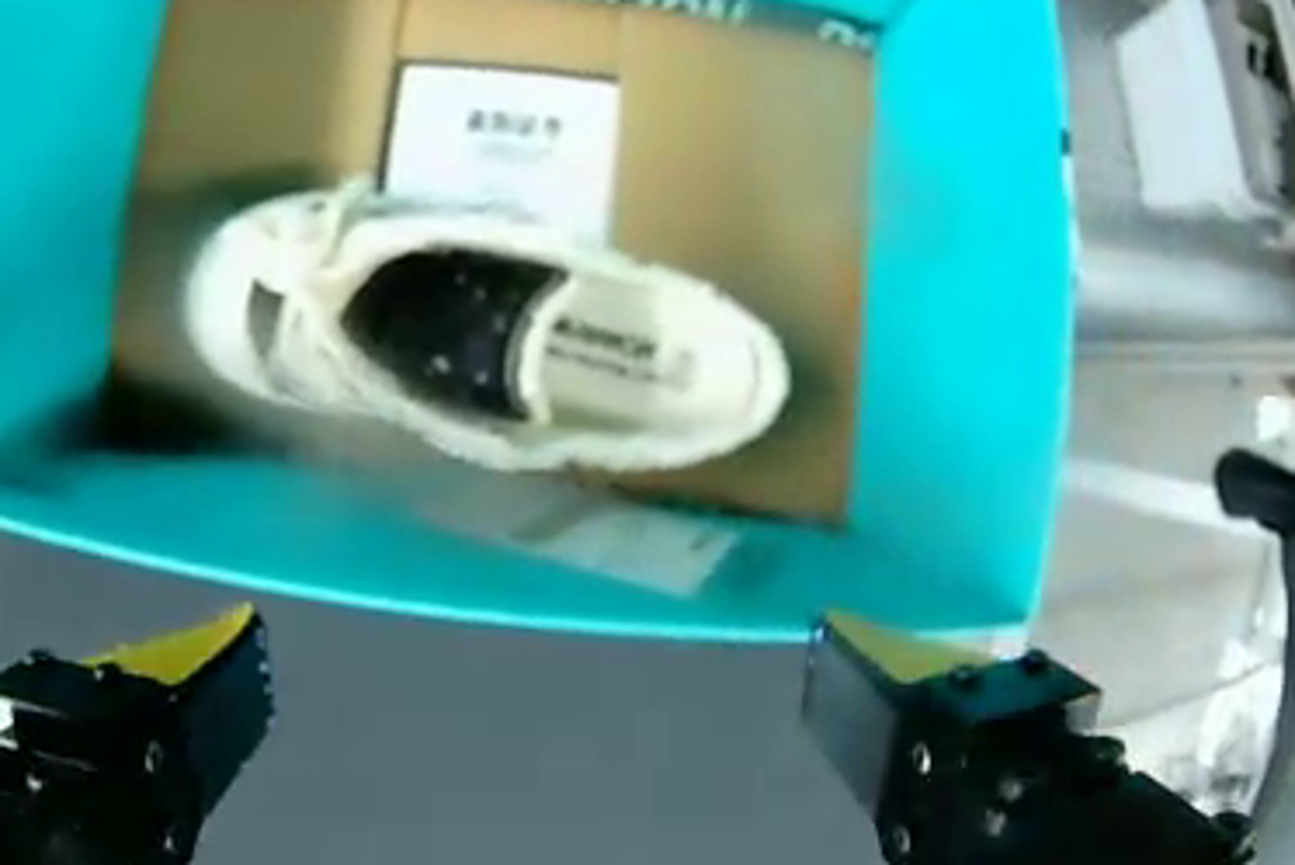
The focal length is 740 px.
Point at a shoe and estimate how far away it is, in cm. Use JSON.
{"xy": [522, 345], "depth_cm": 28.3}
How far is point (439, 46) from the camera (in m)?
0.34
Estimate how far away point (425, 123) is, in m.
0.34
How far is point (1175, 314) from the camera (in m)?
0.35
